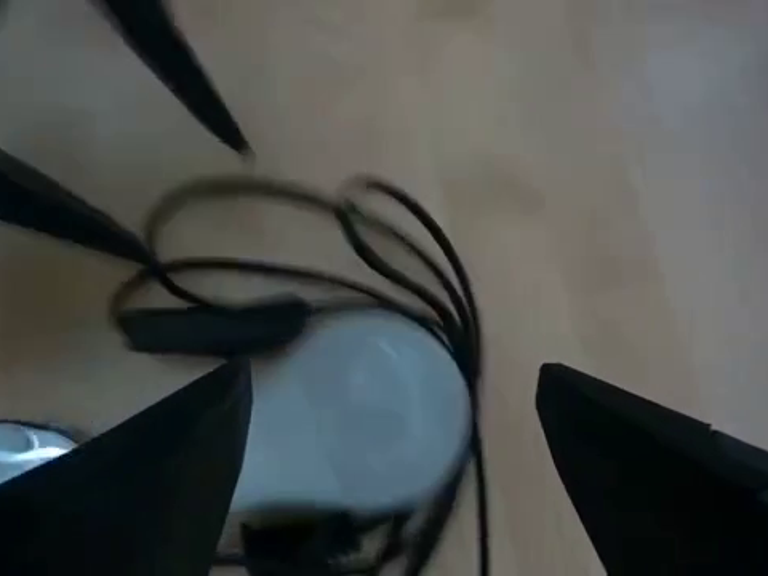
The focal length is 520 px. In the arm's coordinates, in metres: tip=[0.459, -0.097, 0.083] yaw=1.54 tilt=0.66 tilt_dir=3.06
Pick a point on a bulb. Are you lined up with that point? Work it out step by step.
Bulb: at (356, 402)
Spot straight below the gripper: (362, 409)
Error right in the image ≈ -0.003 m
Error up in the image ≈ 0.003 m
Image right, in the arm's axes = (cos(yaw), sin(yaw)) = (cos(1.54), sin(1.54)) = (0.031, 1.000)
Image up, in the arm's axes = (-sin(yaw), cos(yaw)) = (-1.000, 0.031)
Move = error right · image right + error up · image up = -0.003 · (0.031, 1.000) + 0.003 · (-1.000, 0.031) = (-0.003, -0.003) m
New position = tip + move = (0.459, -0.097) + (-0.003, -0.003) = (0.456, -0.100) m
Length of the move = √((-0.003)² + (-0.003)²) = 0.004 m
Lined up (within 0.02 m)? 0.004 < 0.02, so yes
